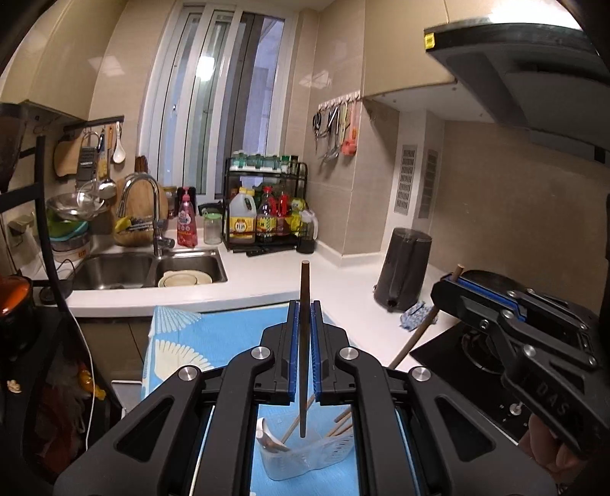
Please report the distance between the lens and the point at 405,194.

35.1 inches

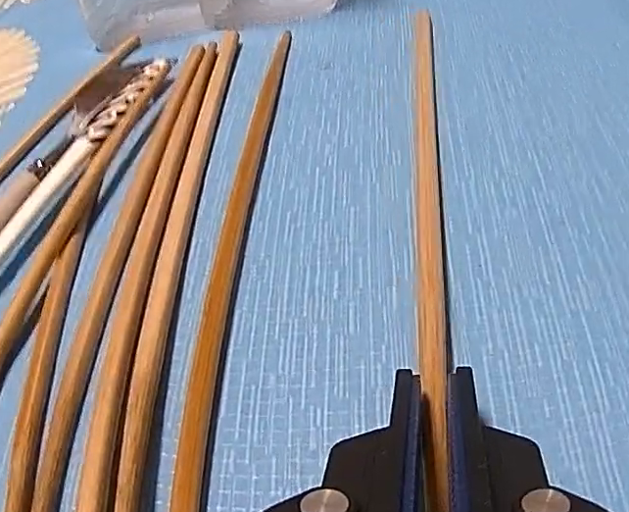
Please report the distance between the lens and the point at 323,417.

5.4 inches

